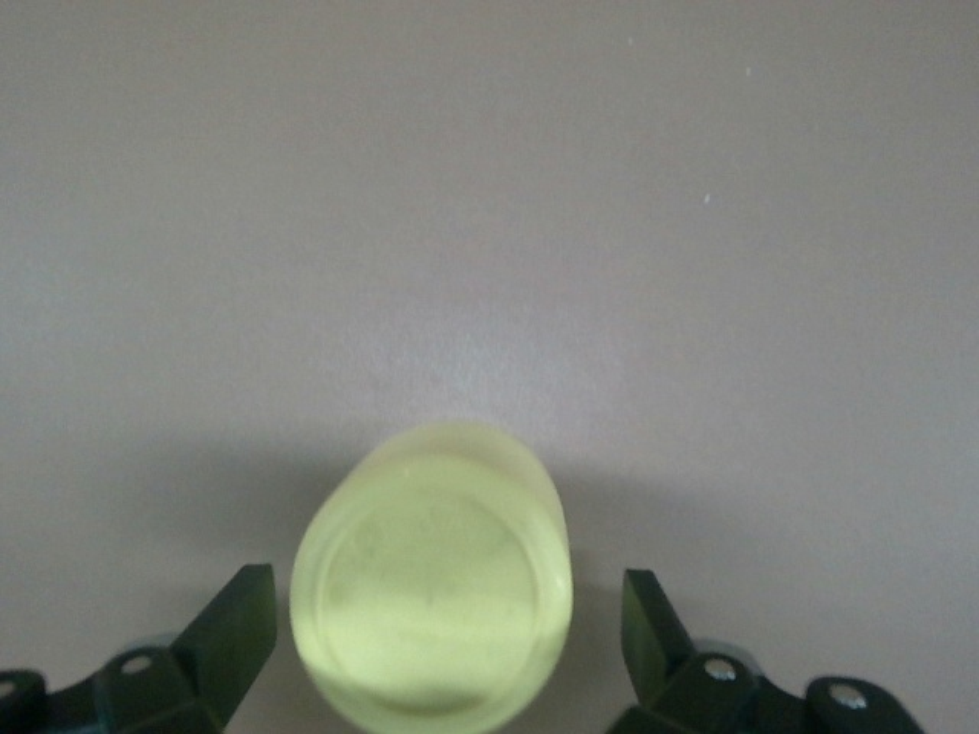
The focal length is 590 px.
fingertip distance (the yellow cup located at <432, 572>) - 2.1 in
